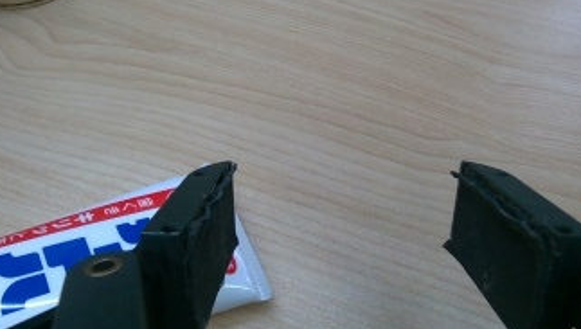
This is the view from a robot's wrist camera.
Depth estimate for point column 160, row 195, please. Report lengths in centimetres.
The depth is 14.3cm.
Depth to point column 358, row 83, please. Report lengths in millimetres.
Close to 200mm.
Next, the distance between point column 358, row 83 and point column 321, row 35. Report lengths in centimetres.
About 4.4cm apart.
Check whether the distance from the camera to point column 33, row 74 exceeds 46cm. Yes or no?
No
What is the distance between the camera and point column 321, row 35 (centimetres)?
I'd say 22.3cm.
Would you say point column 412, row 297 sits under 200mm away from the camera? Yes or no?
Yes
